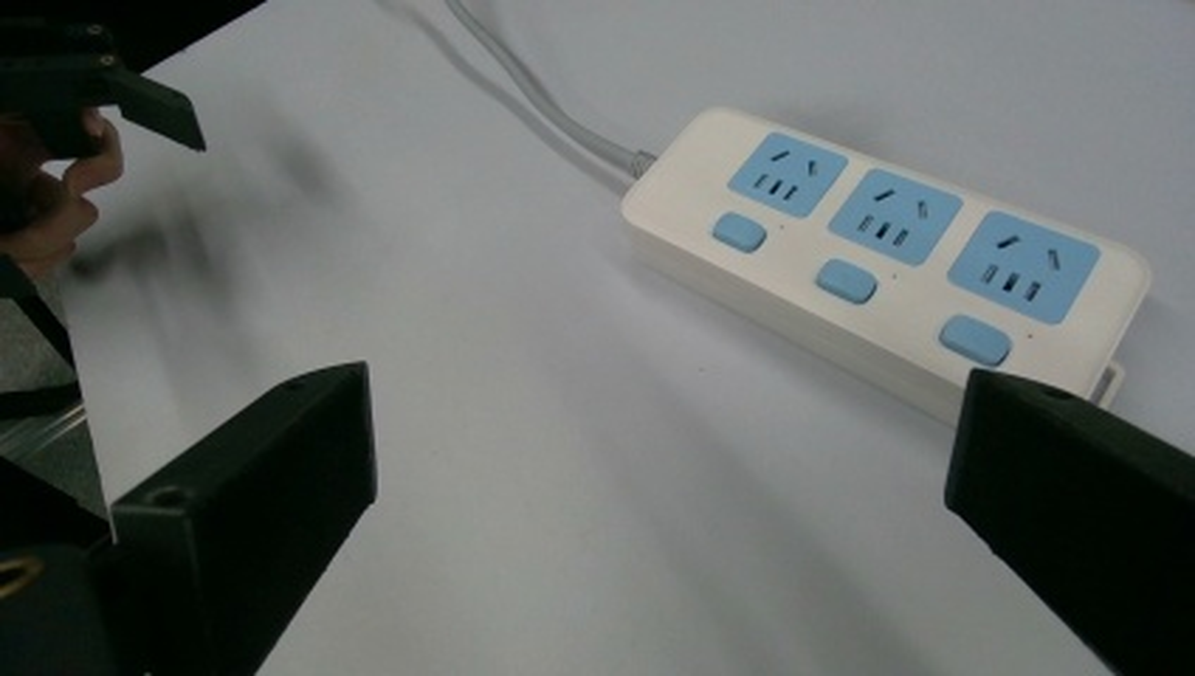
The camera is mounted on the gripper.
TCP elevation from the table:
0.111 meters
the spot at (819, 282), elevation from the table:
0.029 meters
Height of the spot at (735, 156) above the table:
0.029 meters
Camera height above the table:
0.212 meters
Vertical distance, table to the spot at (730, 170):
0.029 meters
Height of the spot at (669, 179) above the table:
0.029 meters
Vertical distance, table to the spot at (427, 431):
0.000 meters
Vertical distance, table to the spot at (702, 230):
0.029 meters
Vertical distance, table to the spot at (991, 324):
0.028 meters
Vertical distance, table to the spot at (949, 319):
0.029 meters
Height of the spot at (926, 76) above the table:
0.000 meters
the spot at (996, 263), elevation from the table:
0.029 meters
